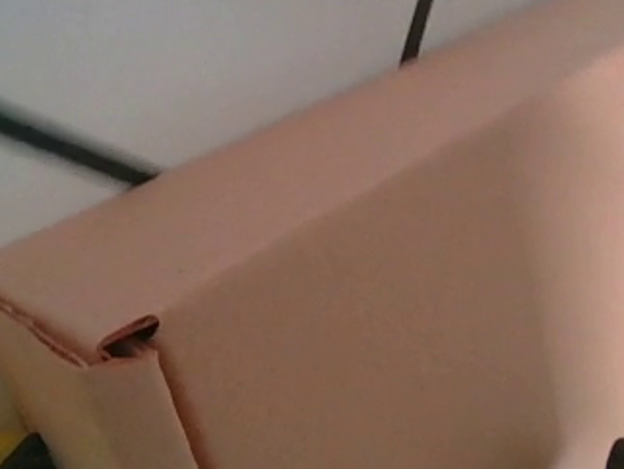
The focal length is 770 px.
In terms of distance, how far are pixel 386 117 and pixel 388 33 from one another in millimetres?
33

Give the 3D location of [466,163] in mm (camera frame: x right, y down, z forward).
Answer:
(18, -8, 87)

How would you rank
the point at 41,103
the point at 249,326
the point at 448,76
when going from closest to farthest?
the point at 249,326
the point at 41,103
the point at 448,76

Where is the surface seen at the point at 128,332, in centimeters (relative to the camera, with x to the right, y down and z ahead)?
(-1.6, 0.8, 6.6)

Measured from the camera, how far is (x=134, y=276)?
0.243 feet

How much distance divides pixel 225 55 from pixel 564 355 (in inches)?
2.48

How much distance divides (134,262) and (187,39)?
0.136 ft

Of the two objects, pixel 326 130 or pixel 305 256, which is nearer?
pixel 305 256

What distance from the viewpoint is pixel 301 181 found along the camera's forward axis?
8.7 centimetres

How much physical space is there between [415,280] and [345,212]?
1.3cm

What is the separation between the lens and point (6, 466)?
8.3 centimetres

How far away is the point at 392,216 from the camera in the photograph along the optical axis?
0.266ft

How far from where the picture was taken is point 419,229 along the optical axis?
84 millimetres

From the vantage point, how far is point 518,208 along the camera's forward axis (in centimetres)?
9.4

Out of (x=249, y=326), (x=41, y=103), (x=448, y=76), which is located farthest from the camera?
(x=448, y=76)

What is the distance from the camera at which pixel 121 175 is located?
102 millimetres

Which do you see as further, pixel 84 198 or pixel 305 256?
pixel 84 198

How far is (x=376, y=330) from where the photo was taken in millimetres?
81

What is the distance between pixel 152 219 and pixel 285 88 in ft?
0.127

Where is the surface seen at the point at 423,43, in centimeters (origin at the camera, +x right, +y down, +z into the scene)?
(2.0, -3.5, 13.7)

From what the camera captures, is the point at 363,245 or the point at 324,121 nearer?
the point at 363,245

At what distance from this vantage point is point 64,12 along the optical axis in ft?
0.310

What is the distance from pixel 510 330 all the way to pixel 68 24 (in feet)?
0.219
